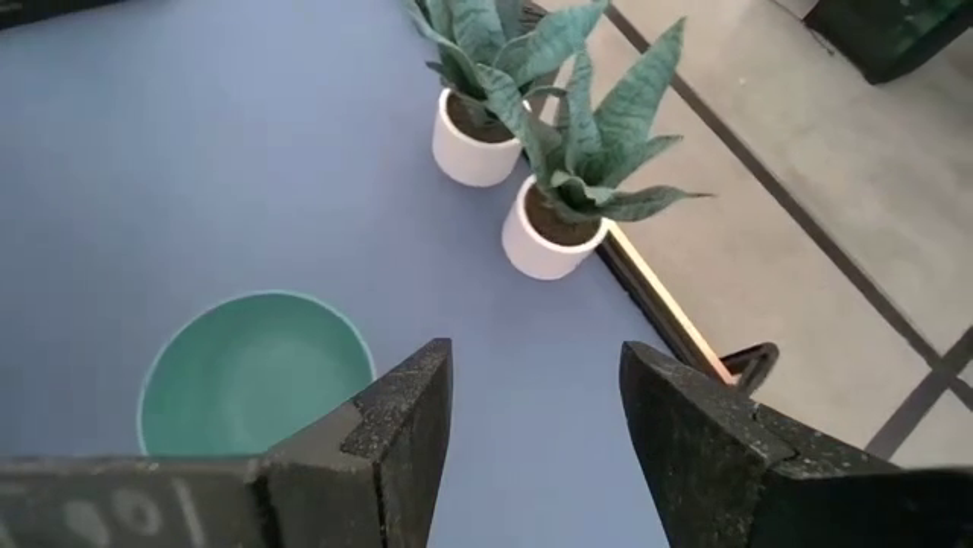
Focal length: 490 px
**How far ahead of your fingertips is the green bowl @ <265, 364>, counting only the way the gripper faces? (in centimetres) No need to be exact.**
24 cm or so.

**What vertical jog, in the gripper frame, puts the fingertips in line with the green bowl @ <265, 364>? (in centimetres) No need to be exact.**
You'd move 14 cm down.

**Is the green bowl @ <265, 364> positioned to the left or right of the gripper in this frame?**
Left!

